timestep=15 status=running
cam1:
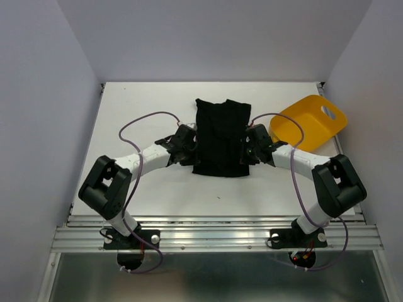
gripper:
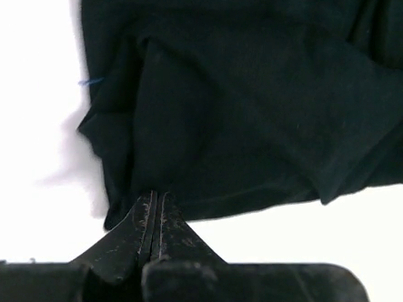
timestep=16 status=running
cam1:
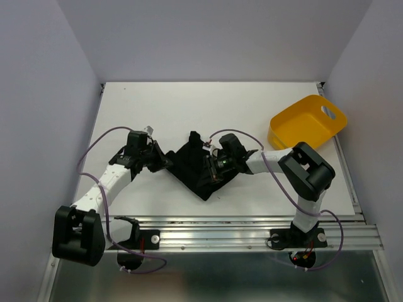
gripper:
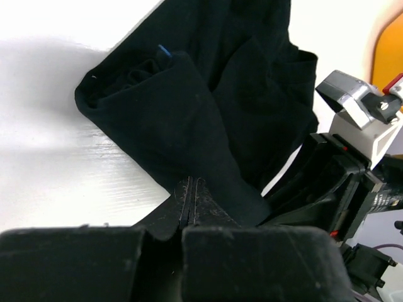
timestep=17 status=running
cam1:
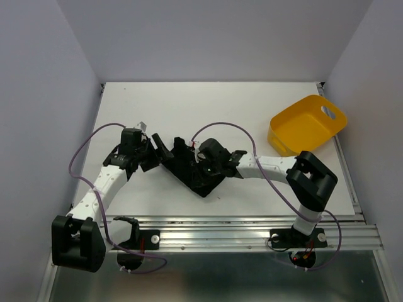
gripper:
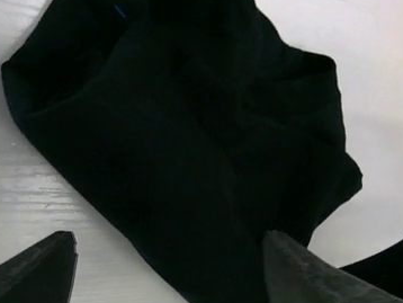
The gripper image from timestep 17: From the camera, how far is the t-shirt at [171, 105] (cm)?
24.7
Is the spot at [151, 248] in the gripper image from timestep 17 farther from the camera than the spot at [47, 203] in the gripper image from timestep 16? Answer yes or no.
yes
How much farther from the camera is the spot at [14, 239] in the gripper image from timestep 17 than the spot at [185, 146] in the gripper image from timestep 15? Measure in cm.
5.0
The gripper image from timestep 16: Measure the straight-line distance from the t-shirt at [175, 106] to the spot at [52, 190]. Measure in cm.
11.4
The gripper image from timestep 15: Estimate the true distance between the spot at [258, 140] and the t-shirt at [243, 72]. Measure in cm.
3.6
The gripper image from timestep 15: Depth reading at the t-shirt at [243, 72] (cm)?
16.5
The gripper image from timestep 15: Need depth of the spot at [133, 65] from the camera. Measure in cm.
15.9
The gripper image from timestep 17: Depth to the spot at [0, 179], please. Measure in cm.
21.2
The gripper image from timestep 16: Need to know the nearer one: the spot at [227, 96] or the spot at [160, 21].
spot at [160, 21]
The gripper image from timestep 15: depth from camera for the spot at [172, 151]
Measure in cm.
16.8
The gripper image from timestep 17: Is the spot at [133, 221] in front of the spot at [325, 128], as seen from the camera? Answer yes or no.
yes
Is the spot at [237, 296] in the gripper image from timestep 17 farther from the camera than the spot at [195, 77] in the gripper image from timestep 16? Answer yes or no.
yes
